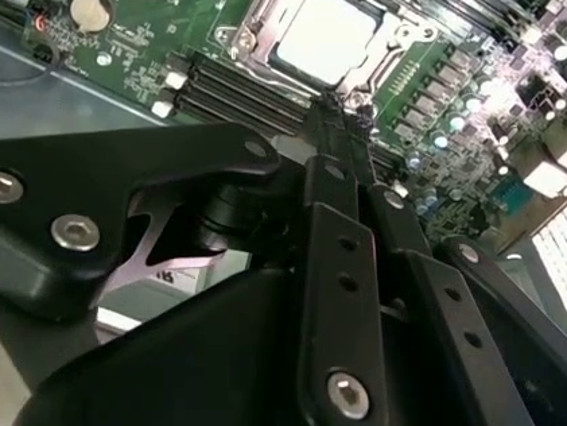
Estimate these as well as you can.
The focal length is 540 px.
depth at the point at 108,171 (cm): 9
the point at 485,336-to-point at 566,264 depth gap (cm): 20
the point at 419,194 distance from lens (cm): 34
